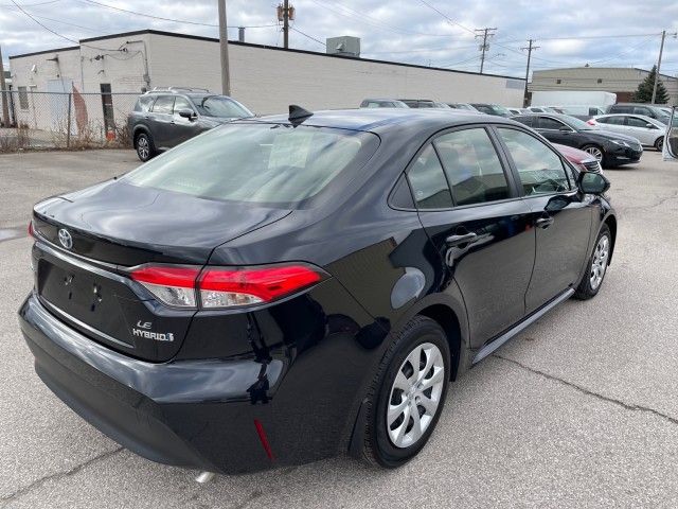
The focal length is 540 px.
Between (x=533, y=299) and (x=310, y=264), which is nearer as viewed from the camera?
(x=310, y=264)

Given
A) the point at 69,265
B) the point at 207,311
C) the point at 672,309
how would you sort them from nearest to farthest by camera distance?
1. the point at 207,311
2. the point at 69,265
3. the point at 672,309

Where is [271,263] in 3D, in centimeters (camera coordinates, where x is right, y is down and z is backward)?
(-24, 3, -195)

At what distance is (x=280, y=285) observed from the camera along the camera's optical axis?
6.34 feet

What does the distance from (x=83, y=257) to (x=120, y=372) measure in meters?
0.50

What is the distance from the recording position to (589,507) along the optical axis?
2322mm

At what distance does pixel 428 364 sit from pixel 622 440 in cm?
114

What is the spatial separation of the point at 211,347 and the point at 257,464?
51 centimetres

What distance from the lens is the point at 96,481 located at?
8.00 ft

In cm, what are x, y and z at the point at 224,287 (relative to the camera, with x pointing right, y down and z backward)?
(-40, 12, -189)

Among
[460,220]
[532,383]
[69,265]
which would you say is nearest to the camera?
[69,265]

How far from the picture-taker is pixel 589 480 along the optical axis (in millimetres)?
2488

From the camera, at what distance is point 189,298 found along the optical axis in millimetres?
1917

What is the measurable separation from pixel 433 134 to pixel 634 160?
14.4 metres

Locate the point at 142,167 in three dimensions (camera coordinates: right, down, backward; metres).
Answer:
(-1.14, -0.51, -3.13)

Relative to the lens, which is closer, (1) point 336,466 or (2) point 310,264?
(2) point 310,264

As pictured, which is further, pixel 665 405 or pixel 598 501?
pixel 665 405

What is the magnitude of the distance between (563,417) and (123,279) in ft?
7.93

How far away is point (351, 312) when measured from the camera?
2107mm

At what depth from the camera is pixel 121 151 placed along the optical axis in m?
17.4

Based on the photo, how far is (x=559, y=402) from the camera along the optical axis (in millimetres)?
3166

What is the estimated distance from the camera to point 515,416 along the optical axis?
9.89 feet

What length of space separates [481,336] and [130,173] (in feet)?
7.17
